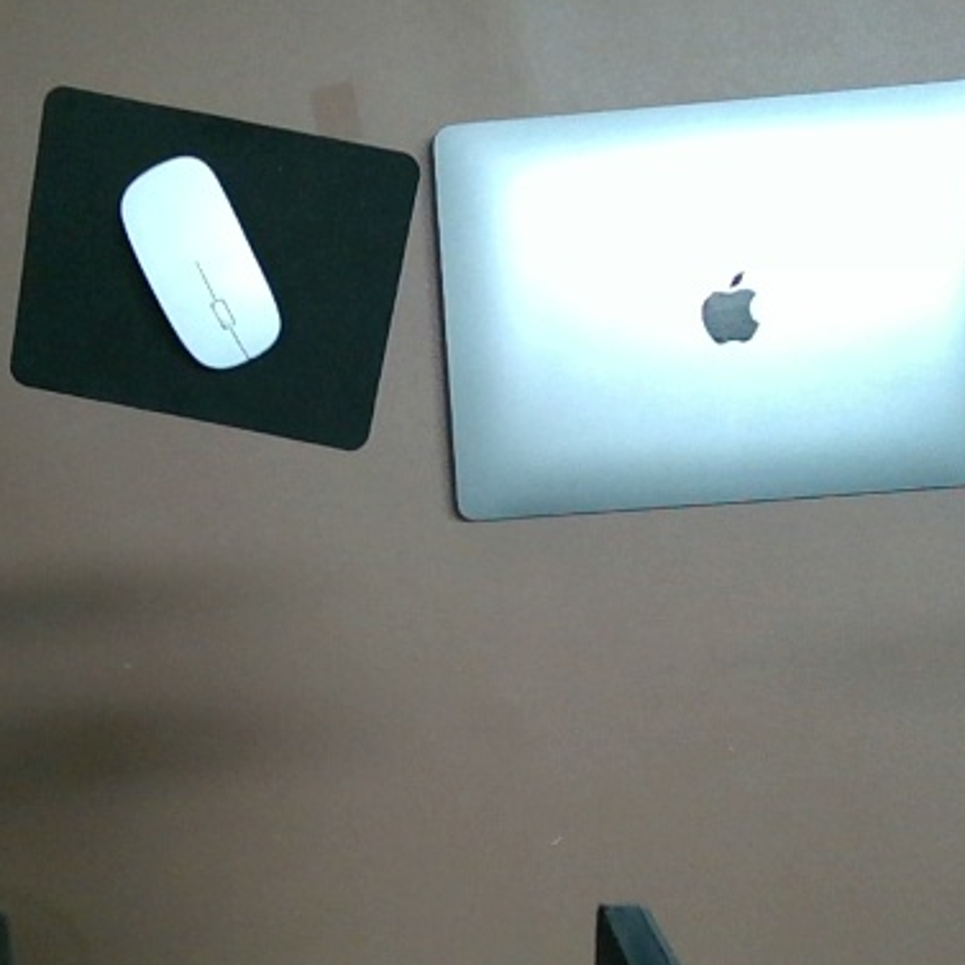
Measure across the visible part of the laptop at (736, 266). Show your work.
Real span ≈ 21.0 cm
Opposite edges: (724, 102), (753, 500)
Apparent span = sqrt((753 - 724)^2 + (500 - 102)^2) = 399 px
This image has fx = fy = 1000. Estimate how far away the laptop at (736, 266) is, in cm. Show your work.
Depth = focal length * real span / apparent span = 1000 * 21.0 / 399 = 52.6 cm
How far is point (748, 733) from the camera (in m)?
0.581
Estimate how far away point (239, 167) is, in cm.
53.1
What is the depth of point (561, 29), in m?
0.512
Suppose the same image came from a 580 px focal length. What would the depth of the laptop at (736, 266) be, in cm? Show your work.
Depth = focal length * real span / apparent span = 580 * 21.0 / 399 = 30.5 cm
